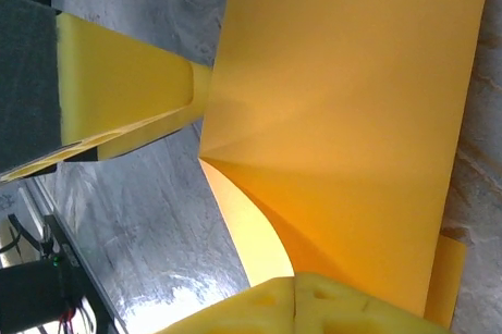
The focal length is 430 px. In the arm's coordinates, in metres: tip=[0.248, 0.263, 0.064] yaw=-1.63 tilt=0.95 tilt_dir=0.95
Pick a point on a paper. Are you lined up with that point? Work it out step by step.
Paper: pixel (340, 79)
Where the gripper would land if lowered vertically: (396, 262)
Gap right in the image ≈ -0.018 m
Gap up in the image ≈ 0.052 m
Image right, in the arm's axes = (cos(yaw), sin(yaw)) = (cos(-1.63), sin(-1.63)) = (-0.059, -0.998)
Image up, in the arm's axes = (-sin(yaw), cos(yaw)) = (0.998, -0.059)
Move = gap right × image right + gap up × image up = -0.018 × (-0.059, -0.998) + 0.052 × (0.998, -0.059) = (0.053, 0.015) m
Goal = tip + move = (0.248, 0.263) + (0.053, 0.015) = (0.301, 0.278) m
Distance to move = √(0.053² + 0.015²) = 0.055 m
Lined up (within 0.02 m)? 0.055 ≥ 0.02, so no
